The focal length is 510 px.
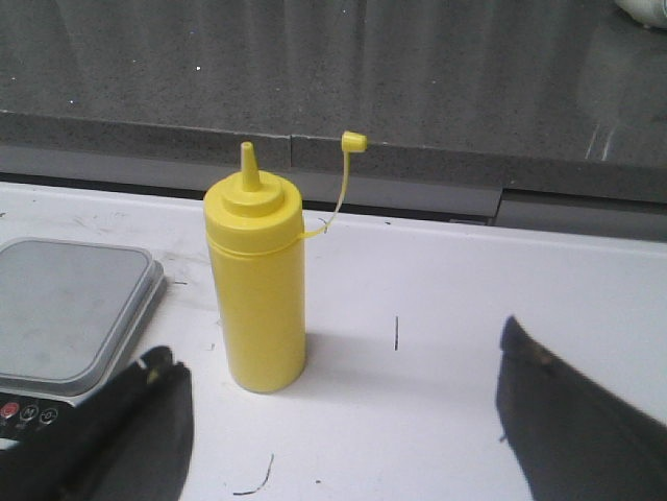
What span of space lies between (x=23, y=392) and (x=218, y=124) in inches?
11.80

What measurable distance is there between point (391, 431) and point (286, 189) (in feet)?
0.636

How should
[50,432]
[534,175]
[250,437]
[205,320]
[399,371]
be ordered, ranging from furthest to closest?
[534,175] > [205,320] > [399,371] > [250,437] > [50,432]

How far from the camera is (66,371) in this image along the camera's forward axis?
14.45 inches

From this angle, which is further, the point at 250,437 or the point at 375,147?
the point at 375,147

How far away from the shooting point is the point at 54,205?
0.578m

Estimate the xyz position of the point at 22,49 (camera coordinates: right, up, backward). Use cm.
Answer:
(-40.5, 24.9, -68.1)

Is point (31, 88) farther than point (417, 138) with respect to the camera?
Yes

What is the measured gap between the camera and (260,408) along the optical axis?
1.272 ft

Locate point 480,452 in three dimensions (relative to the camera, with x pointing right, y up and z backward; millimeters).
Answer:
(107, -151, -366)

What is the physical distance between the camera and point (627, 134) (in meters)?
0.534

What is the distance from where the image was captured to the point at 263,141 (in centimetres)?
52.4

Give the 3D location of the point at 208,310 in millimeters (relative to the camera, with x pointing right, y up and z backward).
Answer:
(-109, -64, -462)

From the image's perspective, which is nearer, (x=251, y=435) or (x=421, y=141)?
(x=251, y=435)

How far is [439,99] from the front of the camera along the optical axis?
1.948 feet

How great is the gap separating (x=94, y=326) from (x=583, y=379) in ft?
1.274

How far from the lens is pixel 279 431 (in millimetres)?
374

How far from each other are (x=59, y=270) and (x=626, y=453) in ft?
1.512

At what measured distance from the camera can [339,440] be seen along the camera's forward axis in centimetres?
37.0

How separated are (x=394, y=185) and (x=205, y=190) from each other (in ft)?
0.715

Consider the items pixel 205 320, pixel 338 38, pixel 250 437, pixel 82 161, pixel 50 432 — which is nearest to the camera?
pixel 50 432

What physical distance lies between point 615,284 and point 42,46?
0.749 m

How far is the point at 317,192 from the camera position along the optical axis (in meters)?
0.574
